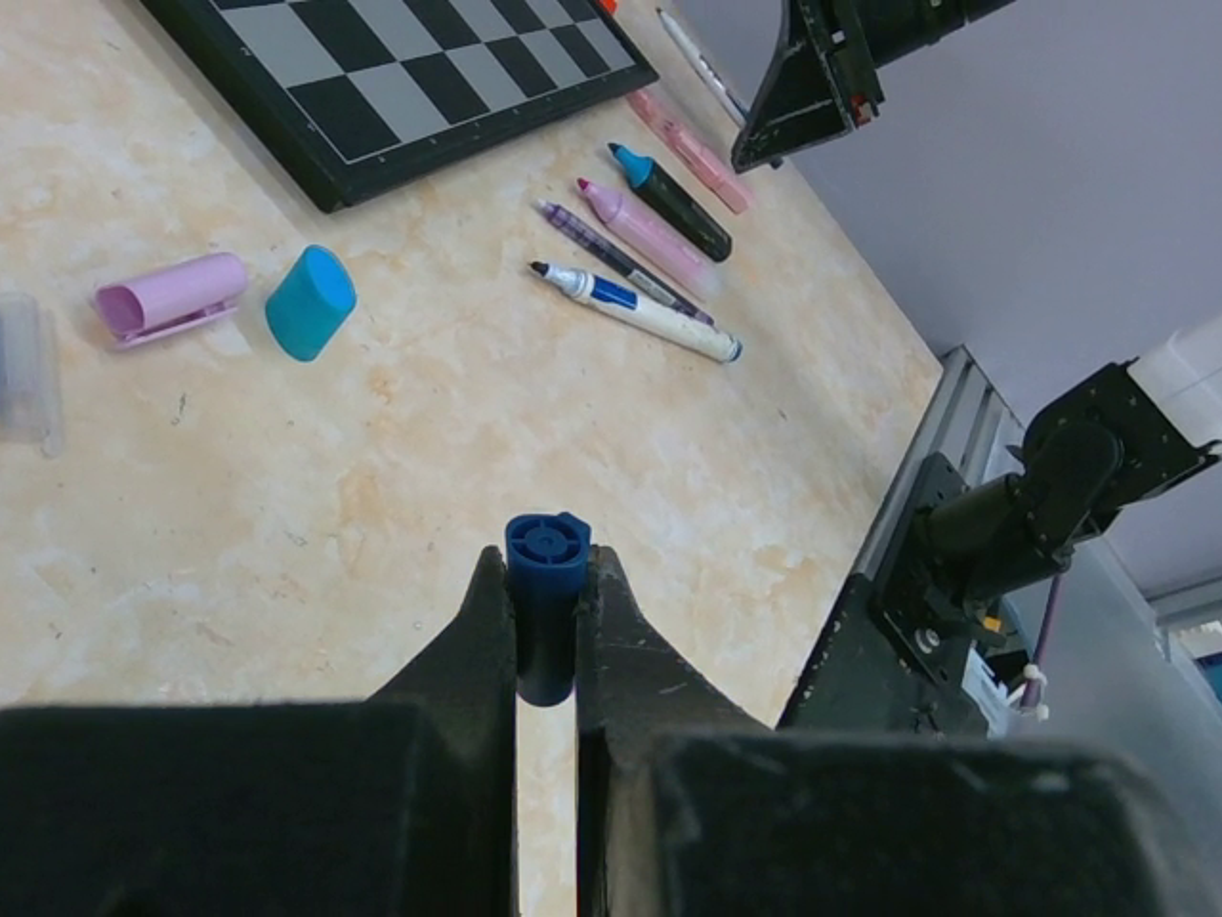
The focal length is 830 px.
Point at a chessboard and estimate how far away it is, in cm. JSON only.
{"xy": [377, 86], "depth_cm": 34.0}
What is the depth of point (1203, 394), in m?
0.390
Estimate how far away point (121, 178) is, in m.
0.267
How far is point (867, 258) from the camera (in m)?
0.752
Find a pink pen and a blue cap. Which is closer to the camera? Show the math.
Pink pen: pixel (629, 218), depth: about 44.1 cm
Blue cap: pixel (314, 297), depth: about 26.1 cm
Comparison: 26.1 < 44.1
Closer: blue cap
